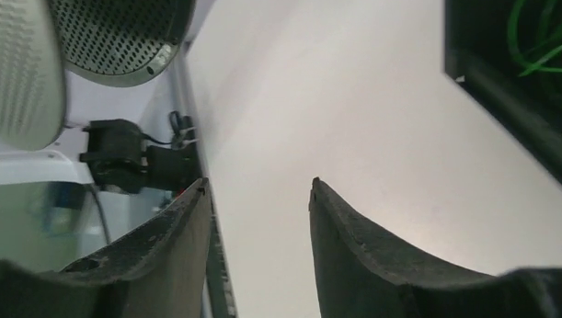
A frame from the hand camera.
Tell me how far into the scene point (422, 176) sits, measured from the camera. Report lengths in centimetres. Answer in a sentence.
That's 28.0 centimeters.
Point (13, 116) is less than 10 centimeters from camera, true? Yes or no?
no
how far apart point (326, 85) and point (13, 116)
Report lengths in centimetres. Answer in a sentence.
I get 28.2 centimeters.
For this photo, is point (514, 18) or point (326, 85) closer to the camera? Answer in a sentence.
That's point (514, 18).
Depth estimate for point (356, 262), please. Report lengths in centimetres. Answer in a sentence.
That's 8.0 centimeters.
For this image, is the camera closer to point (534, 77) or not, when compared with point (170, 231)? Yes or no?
no
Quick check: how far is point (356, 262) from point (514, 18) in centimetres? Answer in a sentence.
My estimate is 19.4 centimeters.
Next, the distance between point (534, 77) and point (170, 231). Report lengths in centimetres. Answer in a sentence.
It comes to 19.4 centimeters.
